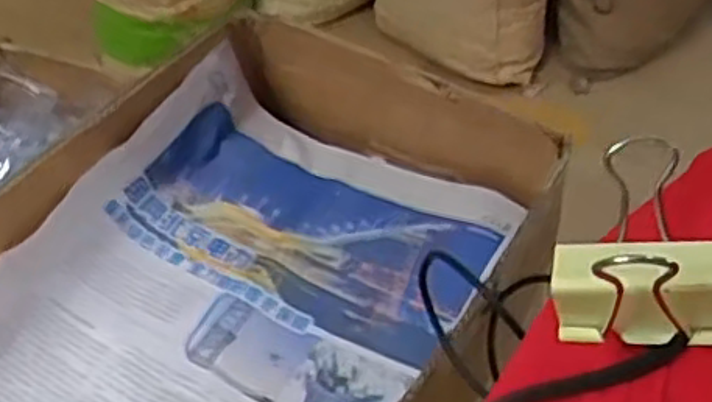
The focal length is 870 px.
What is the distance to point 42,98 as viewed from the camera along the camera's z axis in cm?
118.8

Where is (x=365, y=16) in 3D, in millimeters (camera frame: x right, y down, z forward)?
(23, -443, 2097)

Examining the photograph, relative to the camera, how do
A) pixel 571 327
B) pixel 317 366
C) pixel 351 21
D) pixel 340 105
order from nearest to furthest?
pixel 571 327 < pixel 317 366 < pixel 340 105 < pixel 351 21

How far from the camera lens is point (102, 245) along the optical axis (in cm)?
76.2

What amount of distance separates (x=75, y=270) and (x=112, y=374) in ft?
0.344

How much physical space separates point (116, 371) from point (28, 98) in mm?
667

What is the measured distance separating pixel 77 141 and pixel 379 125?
27.5 centimetres

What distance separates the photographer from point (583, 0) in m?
1.813

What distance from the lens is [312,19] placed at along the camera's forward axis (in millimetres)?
2066

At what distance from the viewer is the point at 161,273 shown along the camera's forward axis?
0.754 metres

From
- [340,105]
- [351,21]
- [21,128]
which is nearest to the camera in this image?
[340,105]

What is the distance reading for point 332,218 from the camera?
2.536 feet

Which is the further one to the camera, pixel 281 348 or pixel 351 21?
pixel 351 21

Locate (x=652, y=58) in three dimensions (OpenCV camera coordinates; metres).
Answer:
(0.644, -0.310, 1.892)

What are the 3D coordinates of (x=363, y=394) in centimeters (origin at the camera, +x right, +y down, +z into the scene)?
(0.6, 14.4, 64.6)

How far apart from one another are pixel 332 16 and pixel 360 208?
4.457ft

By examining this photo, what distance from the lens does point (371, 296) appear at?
2.330 ft

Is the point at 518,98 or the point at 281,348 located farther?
the point at 518,98

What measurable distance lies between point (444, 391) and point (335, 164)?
32.1cm

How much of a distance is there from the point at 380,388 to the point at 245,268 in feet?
0.559

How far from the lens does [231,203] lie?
799mm

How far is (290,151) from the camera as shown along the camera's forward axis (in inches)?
33.20

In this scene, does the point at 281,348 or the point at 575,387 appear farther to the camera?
the point at 281,348
